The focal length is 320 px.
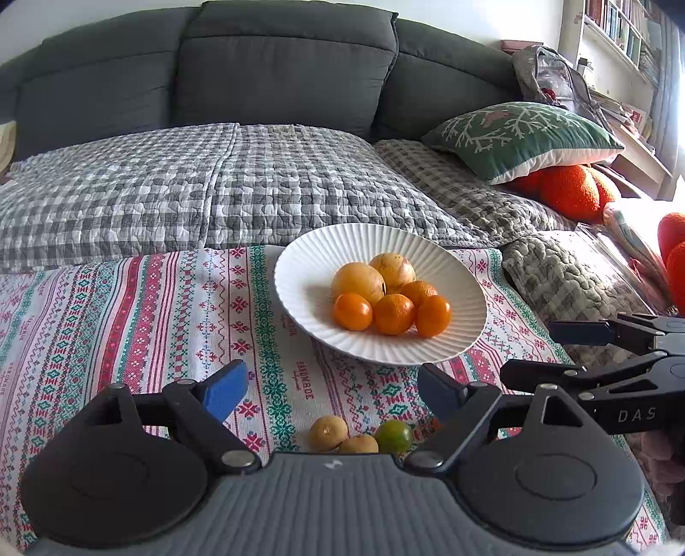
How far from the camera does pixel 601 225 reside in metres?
0.47

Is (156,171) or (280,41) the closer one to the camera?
(156,171)

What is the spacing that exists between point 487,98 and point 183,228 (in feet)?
3.11

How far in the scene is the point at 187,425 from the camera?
7.2 centimetres

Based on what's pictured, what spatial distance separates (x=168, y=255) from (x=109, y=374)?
0.535 feet

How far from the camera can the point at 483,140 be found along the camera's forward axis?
504mm

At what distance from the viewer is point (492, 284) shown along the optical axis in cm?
38.5

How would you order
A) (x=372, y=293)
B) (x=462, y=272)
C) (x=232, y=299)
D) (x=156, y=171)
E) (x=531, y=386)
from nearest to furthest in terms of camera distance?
1. (x=531, y=386)
2. (x=372, y=293)
3. (x=232, y=299)
4. (x=462, y=272)
5. (x=156, y=171)

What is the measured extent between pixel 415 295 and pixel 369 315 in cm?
5.1

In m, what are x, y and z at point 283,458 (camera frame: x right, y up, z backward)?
(-0.011, -0.035, -0.061)

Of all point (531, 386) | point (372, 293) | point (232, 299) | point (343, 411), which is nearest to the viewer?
point (531, 386)

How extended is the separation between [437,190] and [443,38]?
625 mm

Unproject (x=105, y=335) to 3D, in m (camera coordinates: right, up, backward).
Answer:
(-0.212, -0.040, -0.241)

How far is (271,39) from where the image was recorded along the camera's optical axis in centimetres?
62.3

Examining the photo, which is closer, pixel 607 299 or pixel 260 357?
pixel 260 357

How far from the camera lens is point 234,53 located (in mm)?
624

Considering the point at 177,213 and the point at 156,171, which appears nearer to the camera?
the point at 177,213

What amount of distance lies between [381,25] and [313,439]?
3.208 feet

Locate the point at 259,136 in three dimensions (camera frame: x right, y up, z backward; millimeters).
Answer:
(-166, 354, -646)

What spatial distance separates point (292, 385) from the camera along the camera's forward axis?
24.1cm

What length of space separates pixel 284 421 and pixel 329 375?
0.05 meters

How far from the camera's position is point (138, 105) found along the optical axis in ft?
2.04

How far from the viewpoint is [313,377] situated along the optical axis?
0.25 metres
